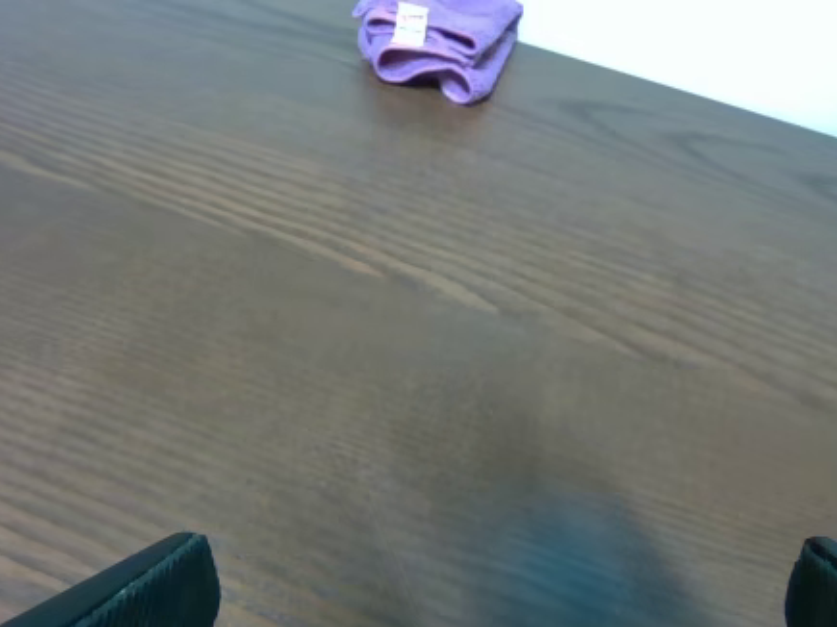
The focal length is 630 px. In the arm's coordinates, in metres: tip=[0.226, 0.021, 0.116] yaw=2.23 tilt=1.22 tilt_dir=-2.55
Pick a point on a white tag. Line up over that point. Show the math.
White tag: pixel (408, 29)
Where the gripper would land: below the image
Offset right in the image ≈ -0.048 m
Offset up in the image ≈ 0.409 m
Image right, in the arm's axes = (cos(yaw), sin(yaw)) = (cos(2.23), sin(2.23)) = (-0.612, 0.790)
Image up, in the arm's axes = (-sin(yaw), cos(yaw)) = (-0.790, -0.612)
Move = offset right × image right + offset up × image up = -0.048 × (-0.612, 0.790) + 0.409 × (-0.790, -0.612) = (-0.294, -0.288) m
New position = tip + move = (0.226, 0.021) + (-0.294, -0.288) = (-0.068, -0.267) m
Length of the move = √((-0.294)² + (-0.288)²) = 0.412 m
Lined up before the move (within 0.02 m)? 0.412 ≥ 0.02, so no
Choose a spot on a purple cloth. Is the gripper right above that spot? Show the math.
Purple cloth: pixel (460, 58)
Where the gripper would land: below the image
Offset right in the image ≈ -0.010 m
Offset up in the image ≈ 0.400 m
Image right, in the arm's axes = (cos(yaw), sin(yaw)) = (cos(2.23), sin(2.23)) = (-0.612, 0.790)
Image up, in the arm's axes = (-sin(yaw), cos(yaw)) = (-0.790, -0.612)
Move = offset right × image right + offset up × image up = -0.010 × (-0.612, 0.790) + 0.400 × (-0.790, -0.612) = (-0.310, -0.253) m
New position = tip + move = (0.226, 0.021) + (-0.310, -0.253) = (-0.084, -0.232) m
Length of the move = √((-0.310)² + (-0.253)²) = 0.400 m
Lined up (within 0.02 m)? 0.400 ≥ 0.02, so no
